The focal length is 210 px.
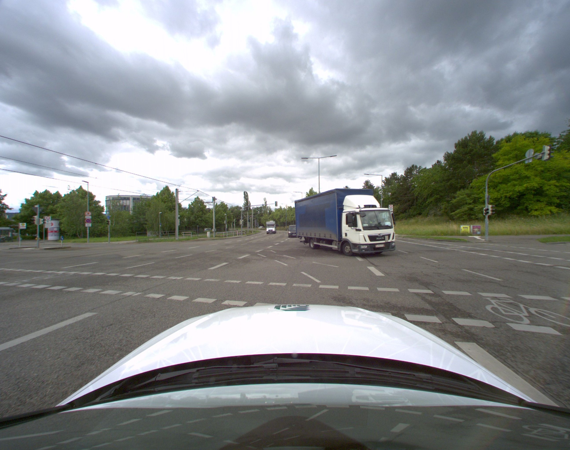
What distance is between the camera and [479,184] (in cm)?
3281

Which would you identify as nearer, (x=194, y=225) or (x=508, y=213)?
(x=508, y=213)

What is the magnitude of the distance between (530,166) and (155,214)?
61.8m

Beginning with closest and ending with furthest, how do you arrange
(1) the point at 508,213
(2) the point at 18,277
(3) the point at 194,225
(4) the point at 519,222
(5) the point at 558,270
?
(5) the point at 558,270 < (2) the point at 18,277 < (4) the point at 519,222 < (1) the point at 508,213 < (3) the point at 194,225

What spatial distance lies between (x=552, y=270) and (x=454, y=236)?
60.7ft

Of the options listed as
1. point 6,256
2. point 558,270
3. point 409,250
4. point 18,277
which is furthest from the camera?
point 6,256

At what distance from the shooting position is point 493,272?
666 cm

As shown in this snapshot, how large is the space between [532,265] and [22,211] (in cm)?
8892

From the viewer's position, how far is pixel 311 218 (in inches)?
579

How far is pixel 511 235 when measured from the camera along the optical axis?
68.2ft

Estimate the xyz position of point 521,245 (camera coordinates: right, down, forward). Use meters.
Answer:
(15.61, 1.47, 14.29)

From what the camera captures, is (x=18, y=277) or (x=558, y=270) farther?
(x=18, y=277)

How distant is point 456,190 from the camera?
39.9m

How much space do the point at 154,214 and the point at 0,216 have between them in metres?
30.4

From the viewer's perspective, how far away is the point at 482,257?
31.8 feet

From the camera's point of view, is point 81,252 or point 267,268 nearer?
point 267,268

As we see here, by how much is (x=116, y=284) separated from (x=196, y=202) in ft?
197

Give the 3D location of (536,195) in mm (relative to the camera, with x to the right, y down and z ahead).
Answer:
(36430, -4201, 31449)

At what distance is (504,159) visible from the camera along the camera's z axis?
30.9 m

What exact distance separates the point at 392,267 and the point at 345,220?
11.9ft

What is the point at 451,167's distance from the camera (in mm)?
39112

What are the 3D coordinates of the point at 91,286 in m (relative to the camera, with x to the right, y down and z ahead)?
(-5.62, 1.77, 6.07)

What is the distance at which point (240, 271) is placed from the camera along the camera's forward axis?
779cm
